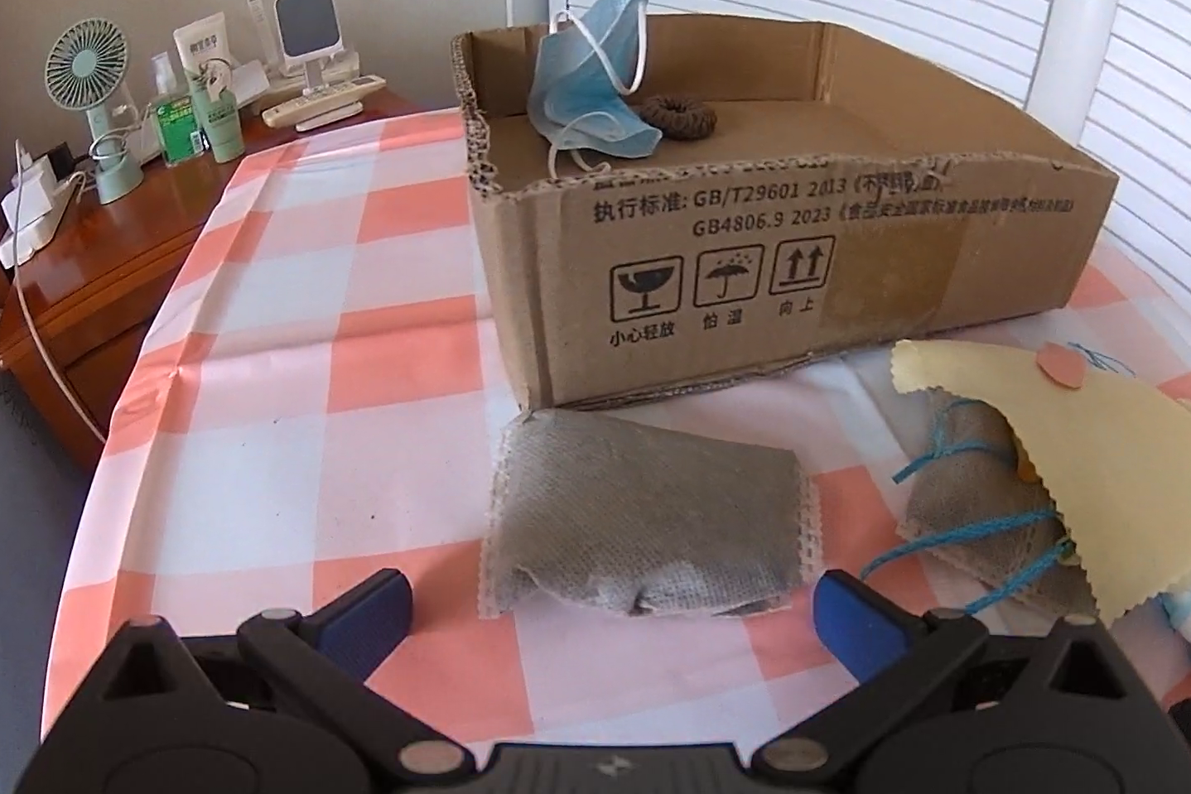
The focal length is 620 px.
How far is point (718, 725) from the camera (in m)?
0.13
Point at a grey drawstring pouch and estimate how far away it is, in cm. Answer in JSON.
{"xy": [609, 514], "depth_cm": 14.7}
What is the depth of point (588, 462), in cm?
15.8
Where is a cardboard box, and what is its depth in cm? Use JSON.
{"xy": [861, 196], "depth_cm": 15.5}
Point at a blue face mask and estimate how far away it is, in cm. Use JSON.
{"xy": [576, 110], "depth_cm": 29.4}
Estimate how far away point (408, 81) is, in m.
0.80
